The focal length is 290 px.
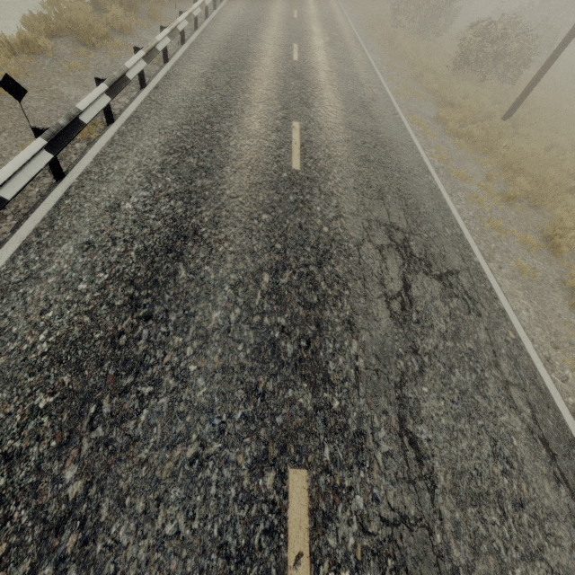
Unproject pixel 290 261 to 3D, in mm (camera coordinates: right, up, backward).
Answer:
(46, 376, -4219)

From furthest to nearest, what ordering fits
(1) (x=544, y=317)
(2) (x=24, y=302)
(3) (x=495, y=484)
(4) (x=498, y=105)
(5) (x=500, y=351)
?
(4) (x=498, y=105) → (1) (x=544, y=317) → (5) (x=500, y=351) → (2) (x=24, y=302) → (3) (x=495, y=484)

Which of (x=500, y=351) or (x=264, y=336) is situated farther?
(x=500, y=351)

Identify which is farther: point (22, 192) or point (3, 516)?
point (22, 192)

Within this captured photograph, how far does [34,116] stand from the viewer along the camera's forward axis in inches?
221

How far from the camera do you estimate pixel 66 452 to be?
95.0 inches

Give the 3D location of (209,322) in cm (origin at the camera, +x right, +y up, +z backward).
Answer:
(-91, -41, -338)

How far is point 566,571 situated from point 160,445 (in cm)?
388

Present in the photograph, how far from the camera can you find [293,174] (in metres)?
5.68

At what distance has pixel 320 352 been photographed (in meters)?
3.42

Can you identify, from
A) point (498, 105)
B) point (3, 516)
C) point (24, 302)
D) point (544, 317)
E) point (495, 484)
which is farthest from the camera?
point (498, 105)

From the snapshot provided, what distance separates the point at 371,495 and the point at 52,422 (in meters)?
2.92

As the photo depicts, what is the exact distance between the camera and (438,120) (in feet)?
34.1

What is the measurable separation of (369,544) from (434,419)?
56.1 inches

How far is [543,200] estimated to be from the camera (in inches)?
296

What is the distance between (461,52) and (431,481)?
67.9ft

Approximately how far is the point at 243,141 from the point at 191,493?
608 centimetres

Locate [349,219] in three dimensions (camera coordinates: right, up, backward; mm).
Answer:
(1124, 1221, -5176)

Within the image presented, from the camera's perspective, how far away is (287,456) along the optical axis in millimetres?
2684

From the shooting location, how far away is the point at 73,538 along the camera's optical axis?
2109mm

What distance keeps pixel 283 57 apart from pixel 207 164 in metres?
7.93

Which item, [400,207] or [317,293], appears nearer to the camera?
[317,293]

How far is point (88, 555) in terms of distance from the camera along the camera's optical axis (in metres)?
2.07
